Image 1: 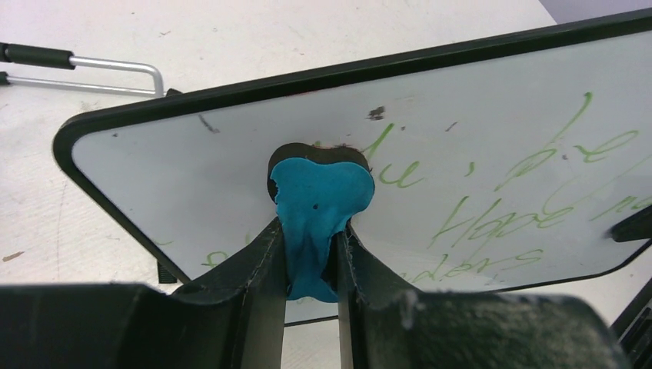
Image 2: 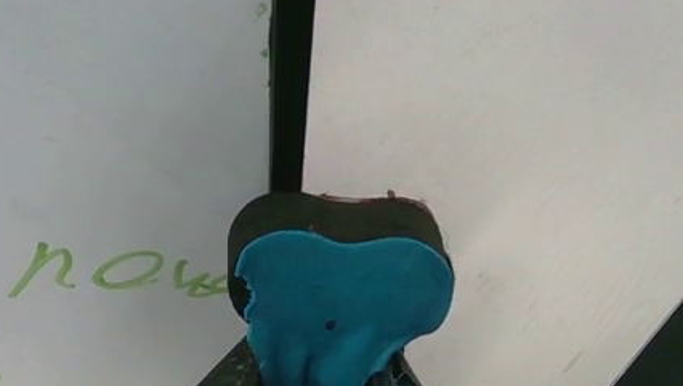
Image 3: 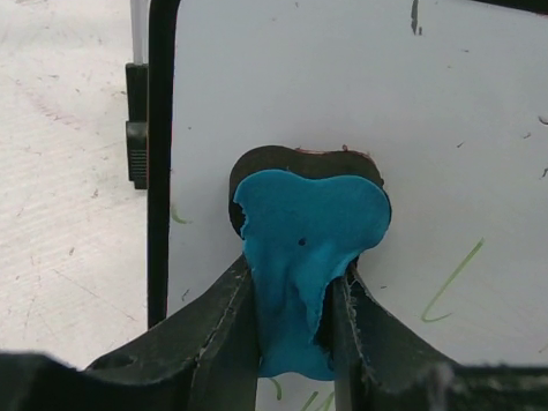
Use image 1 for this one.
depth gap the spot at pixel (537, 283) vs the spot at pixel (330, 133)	12.2cm
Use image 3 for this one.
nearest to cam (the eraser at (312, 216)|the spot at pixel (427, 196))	The eraser at (312, 216)
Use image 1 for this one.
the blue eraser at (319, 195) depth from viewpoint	11.9cm
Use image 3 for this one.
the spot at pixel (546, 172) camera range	13.6cm
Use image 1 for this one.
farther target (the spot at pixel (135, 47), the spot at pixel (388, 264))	The spot at pixel (135, 47)
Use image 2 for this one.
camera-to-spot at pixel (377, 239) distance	11.3cm
